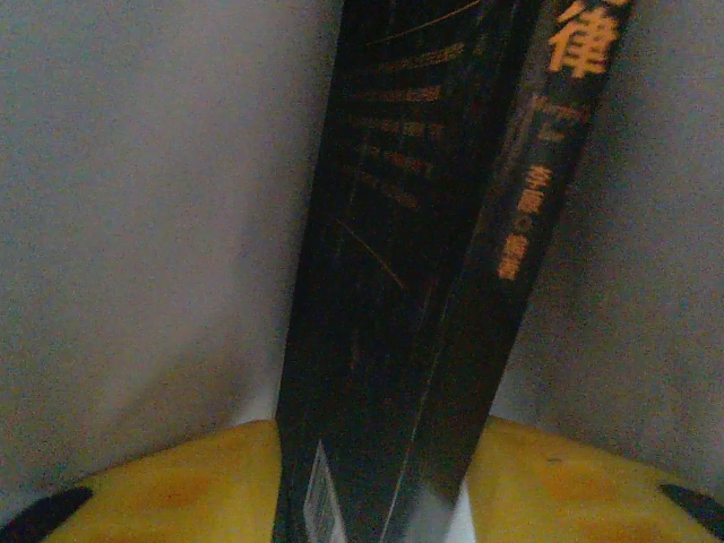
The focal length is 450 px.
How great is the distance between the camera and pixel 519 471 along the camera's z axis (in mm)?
67

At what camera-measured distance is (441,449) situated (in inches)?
2.71

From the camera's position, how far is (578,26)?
0.174ft

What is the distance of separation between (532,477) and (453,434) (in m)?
0.01

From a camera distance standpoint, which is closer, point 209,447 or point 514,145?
point 514,145

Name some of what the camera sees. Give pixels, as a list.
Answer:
- black book [419,260]

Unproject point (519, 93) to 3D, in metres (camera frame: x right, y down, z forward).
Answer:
(0.019, -0.022, 0.054)

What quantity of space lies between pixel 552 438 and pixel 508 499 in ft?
0.06

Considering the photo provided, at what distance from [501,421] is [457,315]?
0.113 ft

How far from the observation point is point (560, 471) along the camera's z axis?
0.07 m

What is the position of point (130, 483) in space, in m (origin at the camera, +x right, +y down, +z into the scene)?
(-0.034, 0.031, 0.066)

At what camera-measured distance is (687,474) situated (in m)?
0.07

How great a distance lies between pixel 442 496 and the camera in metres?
0.07

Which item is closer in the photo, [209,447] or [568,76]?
[568,76]

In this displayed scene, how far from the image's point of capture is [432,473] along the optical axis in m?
0.07

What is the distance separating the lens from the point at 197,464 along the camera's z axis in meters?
0.07
